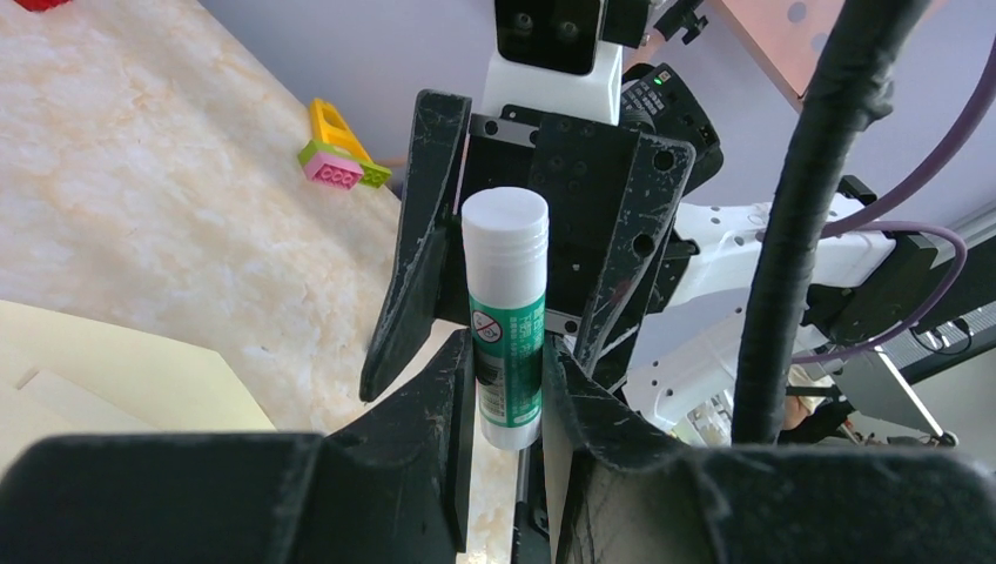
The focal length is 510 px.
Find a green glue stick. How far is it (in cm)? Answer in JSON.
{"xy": [506, 212], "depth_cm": 11.6}
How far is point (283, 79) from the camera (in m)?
0.726
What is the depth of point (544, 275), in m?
0.123
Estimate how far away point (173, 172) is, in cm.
44.3
